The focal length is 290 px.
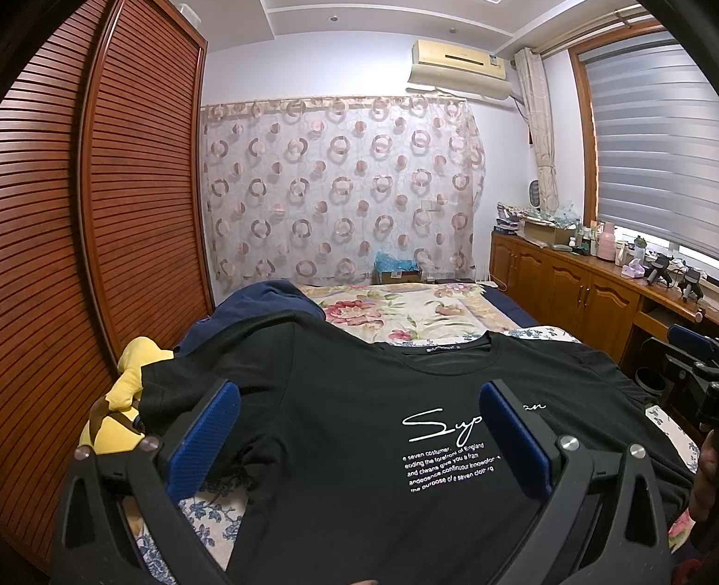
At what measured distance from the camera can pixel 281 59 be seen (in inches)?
64.17

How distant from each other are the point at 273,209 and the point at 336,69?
4.034 ft

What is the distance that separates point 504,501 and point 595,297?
4.896 ft

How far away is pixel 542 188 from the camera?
1.814 metres

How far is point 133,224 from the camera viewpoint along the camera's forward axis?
0.664m

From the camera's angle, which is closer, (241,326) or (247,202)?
(241,326)

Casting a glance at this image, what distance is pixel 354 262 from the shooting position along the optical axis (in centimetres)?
220.7

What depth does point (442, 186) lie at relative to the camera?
2.062 meters

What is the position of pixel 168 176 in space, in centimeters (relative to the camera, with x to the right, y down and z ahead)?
(-72.4, -44.5, 84.2)

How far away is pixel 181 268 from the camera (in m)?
0.986

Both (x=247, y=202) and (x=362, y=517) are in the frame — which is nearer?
(x=362, y=517)

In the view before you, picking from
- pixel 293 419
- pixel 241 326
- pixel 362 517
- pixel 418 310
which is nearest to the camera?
pixel 362 517

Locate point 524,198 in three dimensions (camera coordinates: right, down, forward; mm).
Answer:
(1483, -850, 2176)

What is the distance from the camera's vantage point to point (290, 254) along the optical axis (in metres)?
2.130

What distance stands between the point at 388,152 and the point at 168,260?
5.572ft

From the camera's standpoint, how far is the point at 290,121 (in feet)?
5.944

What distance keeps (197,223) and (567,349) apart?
4.531 ft

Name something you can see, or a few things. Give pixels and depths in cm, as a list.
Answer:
- black T-shirt (354, 479): 22.7 cm
- floral bed (410, 311): 129.6 cm
